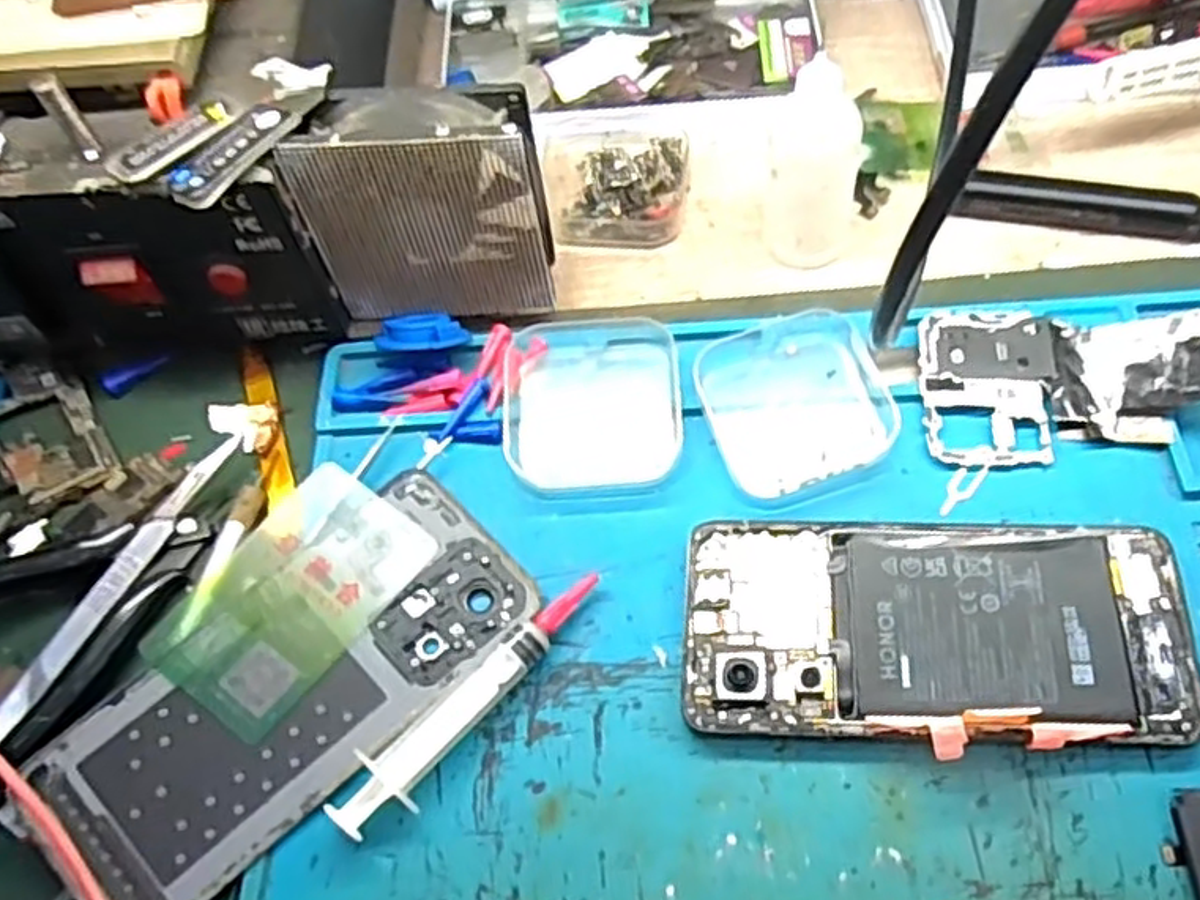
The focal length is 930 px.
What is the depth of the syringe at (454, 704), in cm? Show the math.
Edge pixels: (580, 578), (359, 841)
True size across the view ≈ 10.7 cm
Size in the image = √((580 - 359)² + (841 - 578)²) = 344 px
Depth = focal length · true size / size in the image = 930 · 10.7 / 344 = 28.9 cm
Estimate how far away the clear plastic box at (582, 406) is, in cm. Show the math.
Edge pixels: (504, 409), (682, 409)
True size across the view ≈ 6.6 cm
Size in the image = 682 - 504 = 178 px
Depth = focal length · true size / size in the image = 930 · 6.6 / 178 = 34.5 cm
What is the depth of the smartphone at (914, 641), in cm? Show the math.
Edge pixels: (682, 644), (1195, 644)
True size across the view ≈ 16.4 cm
Size in the image = 1195 - 682 = 513 px
Depth = focal length · true size / size in the image = 930 · 16.4 / 513 = 29.7 cm
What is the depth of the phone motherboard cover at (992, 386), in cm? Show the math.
Edge pixels: (989, 312), (989, 468)
True size across the view ≈ 5.7 cm
Size in the image = 468 - 312 = 156 px
Depth = focal length · true size / size in the image = 930 · 5.7 / 156 = 34.0 cm
